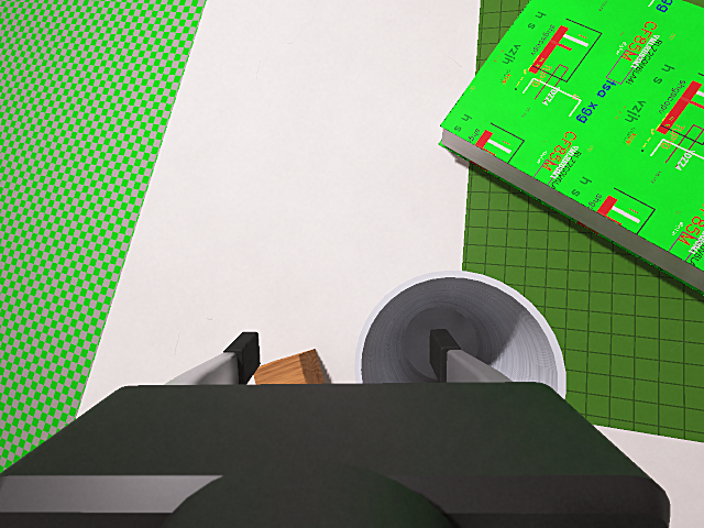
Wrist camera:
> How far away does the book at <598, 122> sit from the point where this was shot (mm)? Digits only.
219
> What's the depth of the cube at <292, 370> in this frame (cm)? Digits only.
23
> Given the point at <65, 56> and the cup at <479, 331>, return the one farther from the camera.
point at <65, 56>
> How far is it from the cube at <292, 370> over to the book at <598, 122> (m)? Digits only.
0.27
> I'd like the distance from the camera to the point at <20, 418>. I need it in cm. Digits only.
140
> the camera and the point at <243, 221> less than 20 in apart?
yes
